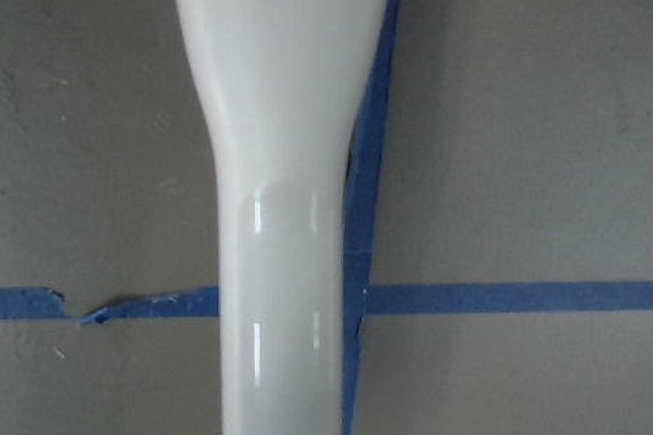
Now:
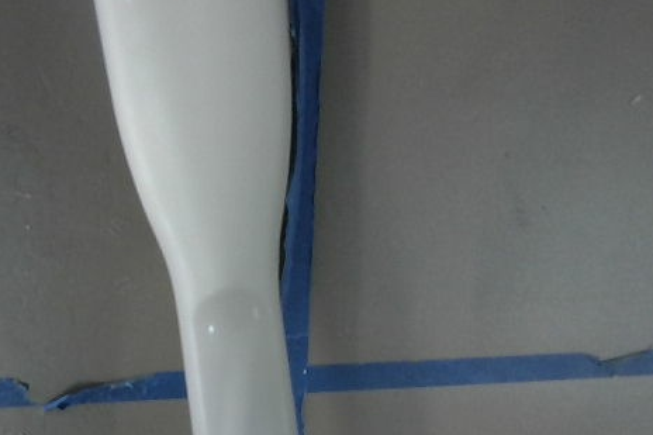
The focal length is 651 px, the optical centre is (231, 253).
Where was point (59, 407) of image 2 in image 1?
[97, 321]
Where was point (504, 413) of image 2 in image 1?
[579, 344]
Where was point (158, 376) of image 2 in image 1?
[204, 291]
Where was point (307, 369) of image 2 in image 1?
[367, 288]
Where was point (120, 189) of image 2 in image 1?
[168, 76]
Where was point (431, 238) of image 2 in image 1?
[517, 145]
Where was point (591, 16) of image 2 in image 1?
out of view
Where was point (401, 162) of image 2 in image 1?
[491, 53]
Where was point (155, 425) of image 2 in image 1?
[199, 344]
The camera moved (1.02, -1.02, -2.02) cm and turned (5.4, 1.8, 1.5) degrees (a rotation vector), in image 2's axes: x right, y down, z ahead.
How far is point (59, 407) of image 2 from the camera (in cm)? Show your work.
In image 1: (97, 321)
Lens distortion: small
Without the rotation = (97, 321) rotated by (-5.4, -1.8, -1.5) degrees = (76, 388)
Disparity in y = 388 - 407 = -19 px
Pixels from centre = 388 - 253 = 135 px
Depth = (focal length * move down - pixels from centre * move ahead) / disparity = (651 * (-1.02) - 135 * (-2.02)) / (-19) = (-664.02 - (-272.7)) / (-19) = -391.32 / (-19) = 20.6 cm
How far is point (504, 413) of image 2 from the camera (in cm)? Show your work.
In image 1: (579, 344)
Lens distortion: small
Without the rotation = (579, 344) rotated by (-5.4, -1.8, -1.5) degrees = (562, 397)
Disparity in x = 562 - 504 = 58 px
Pixels from centre = 562 - 231 = 331 px
Depth = (focal length * move right - pixels from centre * move ahead) / disparity = (651 * 1.02 - 331 * (-2.02)) / 58 = (664.02 - (-668.62)) / 58 = 1332.64 / 58 = 23.0 cm
